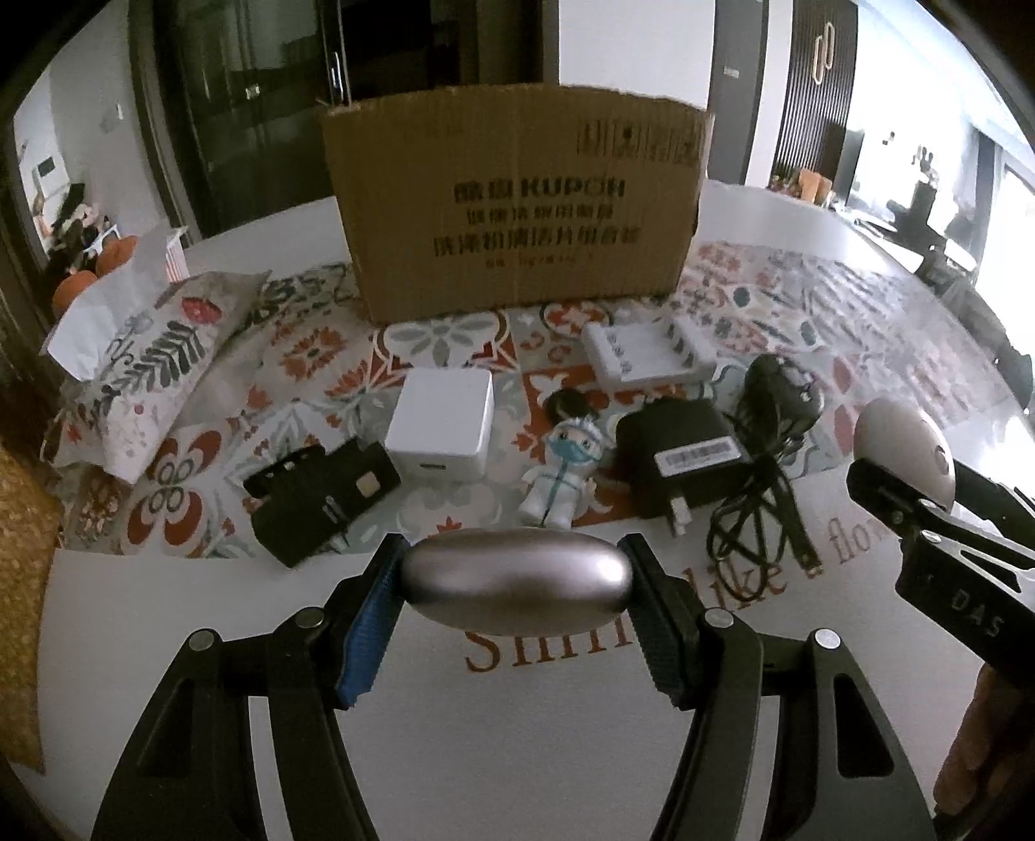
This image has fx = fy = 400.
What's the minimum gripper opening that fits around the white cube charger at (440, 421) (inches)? 1.8in wide.
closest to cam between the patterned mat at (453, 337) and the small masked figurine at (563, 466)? Closer: the small masked figurine
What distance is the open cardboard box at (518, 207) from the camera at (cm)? Estimated at 19.8cm.
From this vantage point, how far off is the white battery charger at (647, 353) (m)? Approximately 0.221m.
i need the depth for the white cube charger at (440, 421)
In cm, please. That's 17.5cm.
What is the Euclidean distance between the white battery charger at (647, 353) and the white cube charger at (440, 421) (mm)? Close to 128mm.
